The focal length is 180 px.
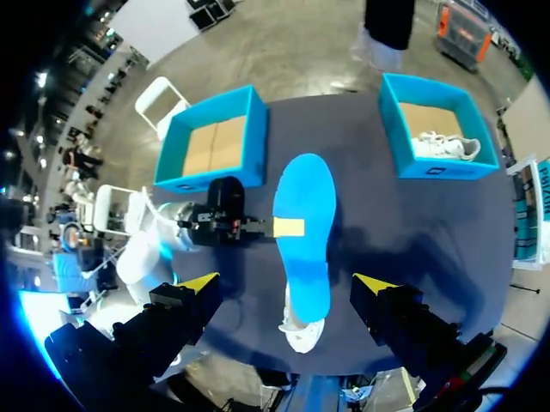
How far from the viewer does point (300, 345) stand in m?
0.39

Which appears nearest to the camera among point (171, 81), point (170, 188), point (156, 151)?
point (170, 188)

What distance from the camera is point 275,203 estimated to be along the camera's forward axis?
0.26 m

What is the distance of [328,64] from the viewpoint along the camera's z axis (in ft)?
4.73

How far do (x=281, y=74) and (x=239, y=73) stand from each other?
0.59m

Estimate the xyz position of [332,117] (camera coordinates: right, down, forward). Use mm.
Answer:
(149, -310, 527)

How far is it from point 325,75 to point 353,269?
1.83m

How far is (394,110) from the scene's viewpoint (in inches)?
14.70

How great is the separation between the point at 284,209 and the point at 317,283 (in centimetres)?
11.7

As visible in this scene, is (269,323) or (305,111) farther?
(305,111)

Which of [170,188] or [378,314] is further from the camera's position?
[170,188]

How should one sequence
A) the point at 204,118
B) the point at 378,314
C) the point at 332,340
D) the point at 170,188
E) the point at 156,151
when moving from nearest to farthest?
the point at 378,314, the point at 332,340, the point at 170,188, the point at 204,118, the point at 156,151

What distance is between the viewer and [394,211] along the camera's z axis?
1.458 ft

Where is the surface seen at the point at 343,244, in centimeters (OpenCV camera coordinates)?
(15.3, 9.0, 46.9)

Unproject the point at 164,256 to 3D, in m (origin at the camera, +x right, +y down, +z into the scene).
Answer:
(-0.236, 0.087, 0.284)

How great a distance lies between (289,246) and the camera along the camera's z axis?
24.3 centimetres

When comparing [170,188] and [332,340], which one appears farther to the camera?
[170,188]

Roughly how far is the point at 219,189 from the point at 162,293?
0.21 m

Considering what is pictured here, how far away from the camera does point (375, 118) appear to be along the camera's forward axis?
0.49 meters

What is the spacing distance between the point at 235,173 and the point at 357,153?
35.4cm

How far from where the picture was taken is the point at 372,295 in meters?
0.09

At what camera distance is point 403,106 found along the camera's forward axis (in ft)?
1.52

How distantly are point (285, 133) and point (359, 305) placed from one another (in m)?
0.56
